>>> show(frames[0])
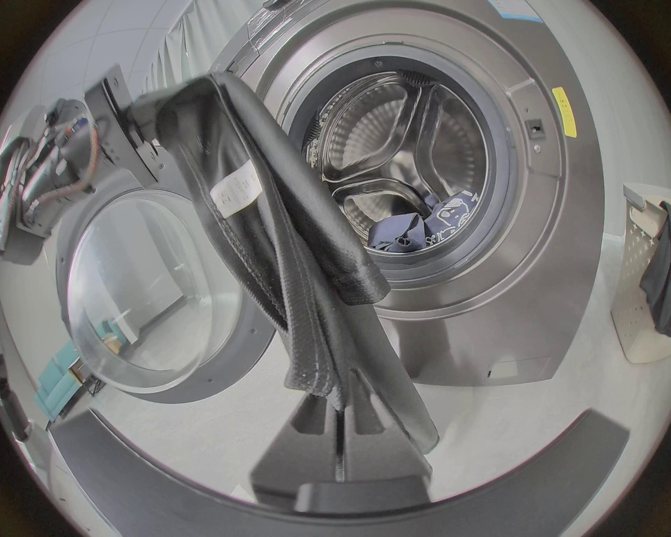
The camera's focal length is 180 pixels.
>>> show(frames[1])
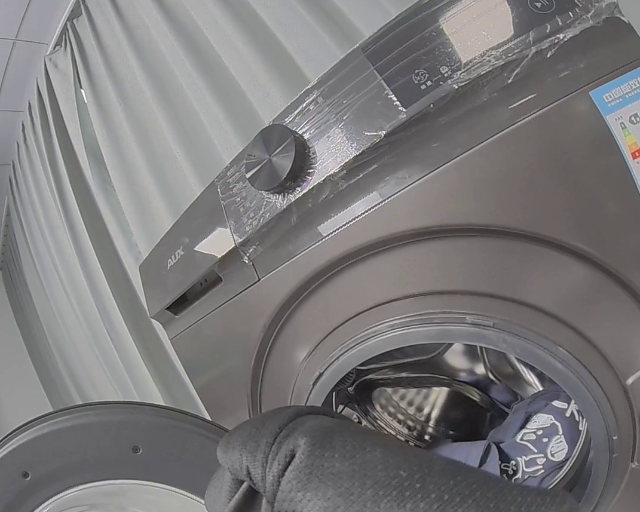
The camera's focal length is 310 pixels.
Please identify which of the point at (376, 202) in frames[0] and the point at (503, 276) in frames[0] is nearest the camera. the point at (503, 276) in frames[0]
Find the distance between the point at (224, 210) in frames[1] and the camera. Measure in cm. approximately 31.8 centimetres
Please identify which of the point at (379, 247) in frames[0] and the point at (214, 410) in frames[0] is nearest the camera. the point at (379, 247) in frames[0]
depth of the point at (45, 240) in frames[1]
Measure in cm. approximately 159.0 centimetres
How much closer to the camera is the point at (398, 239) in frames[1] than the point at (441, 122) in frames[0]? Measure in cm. 9.0 centimetres
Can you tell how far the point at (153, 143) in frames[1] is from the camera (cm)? approximately 114.0 centimetres
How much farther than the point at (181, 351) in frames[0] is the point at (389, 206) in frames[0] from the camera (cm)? approximately 29.6 centimetres
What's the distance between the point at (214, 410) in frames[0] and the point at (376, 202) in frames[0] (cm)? approximately 93.8 centimetres
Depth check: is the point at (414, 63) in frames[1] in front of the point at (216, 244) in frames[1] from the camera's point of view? yes
